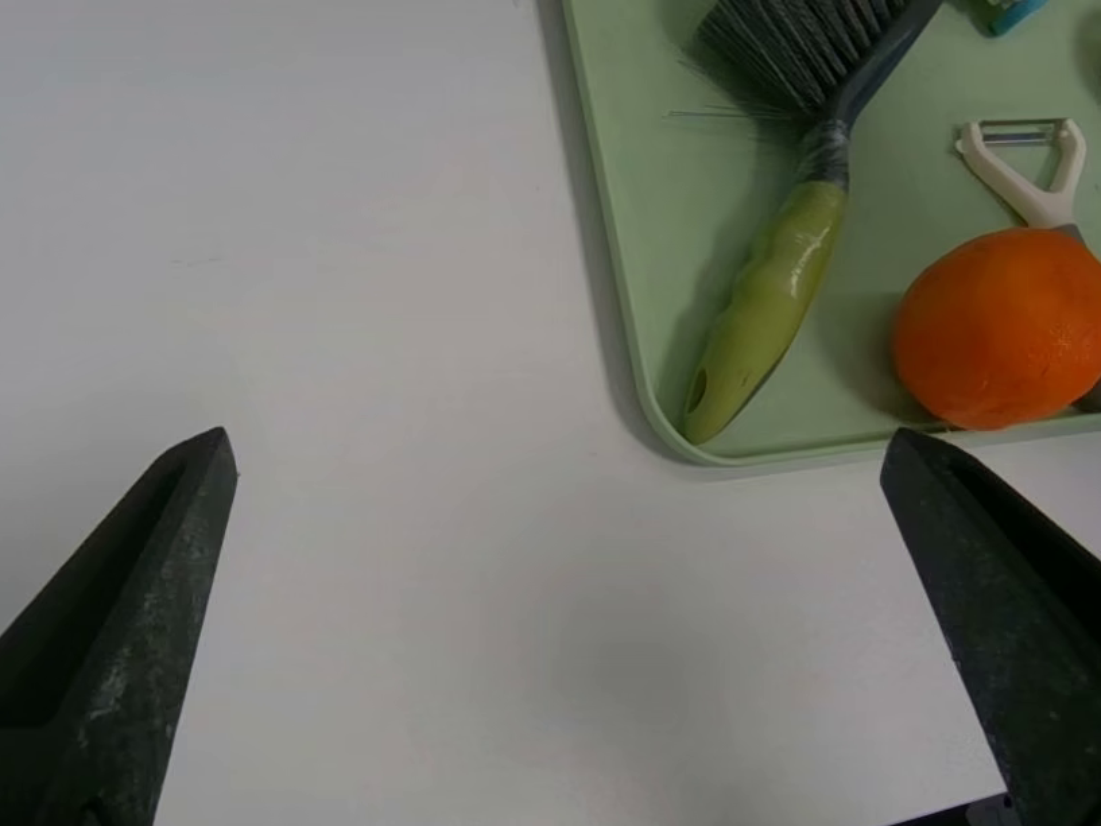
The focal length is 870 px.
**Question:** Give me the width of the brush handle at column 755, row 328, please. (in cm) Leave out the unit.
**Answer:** 2.7

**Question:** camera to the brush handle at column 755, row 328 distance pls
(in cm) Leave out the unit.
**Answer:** 31.8

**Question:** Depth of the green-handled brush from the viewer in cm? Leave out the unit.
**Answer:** 34.3

